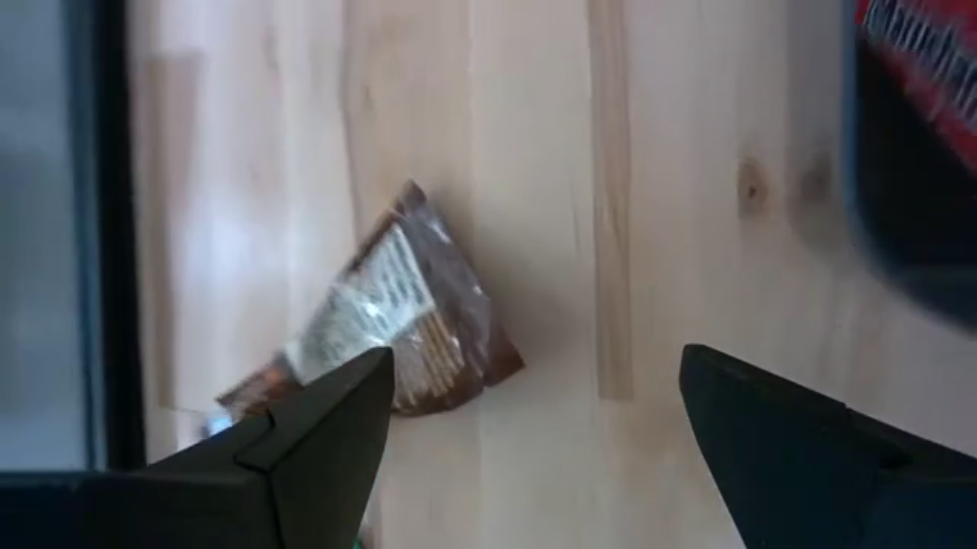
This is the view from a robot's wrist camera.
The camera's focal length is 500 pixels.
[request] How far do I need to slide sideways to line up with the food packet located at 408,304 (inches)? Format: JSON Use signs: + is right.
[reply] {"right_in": -1.6}
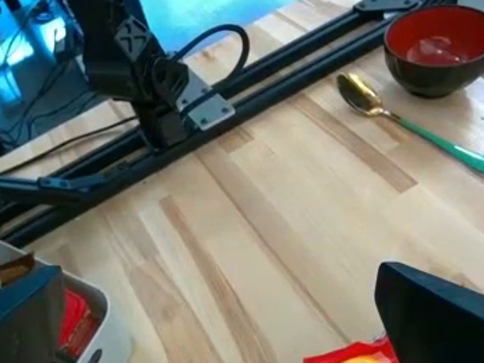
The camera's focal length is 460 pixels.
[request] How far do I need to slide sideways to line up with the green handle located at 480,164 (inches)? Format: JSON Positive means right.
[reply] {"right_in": 11.1}
